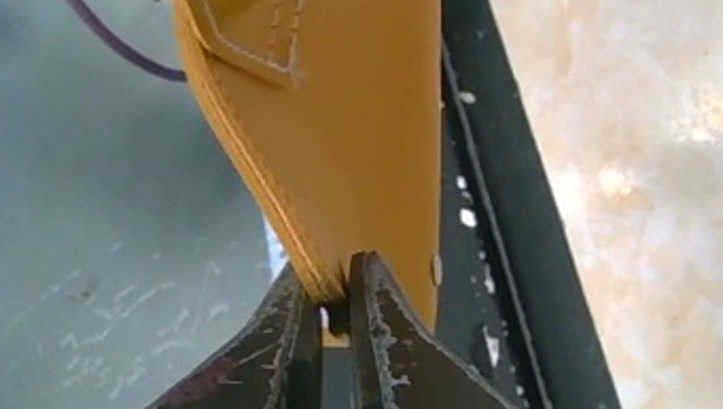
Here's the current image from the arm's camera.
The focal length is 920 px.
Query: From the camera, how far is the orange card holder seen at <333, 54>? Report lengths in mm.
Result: 138
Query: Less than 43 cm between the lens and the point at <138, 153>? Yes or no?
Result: no
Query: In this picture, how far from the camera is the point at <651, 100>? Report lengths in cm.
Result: 38.7
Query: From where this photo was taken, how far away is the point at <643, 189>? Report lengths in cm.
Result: 38.0
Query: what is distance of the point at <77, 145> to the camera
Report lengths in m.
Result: 0.677
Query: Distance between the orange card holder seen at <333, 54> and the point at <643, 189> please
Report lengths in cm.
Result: 27.1
